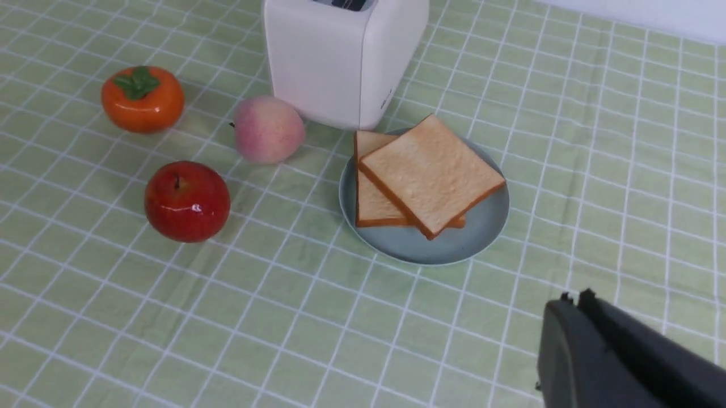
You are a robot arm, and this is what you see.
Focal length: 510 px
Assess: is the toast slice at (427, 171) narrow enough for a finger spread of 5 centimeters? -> Nope
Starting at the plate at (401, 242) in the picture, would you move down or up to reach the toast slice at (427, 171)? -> Up
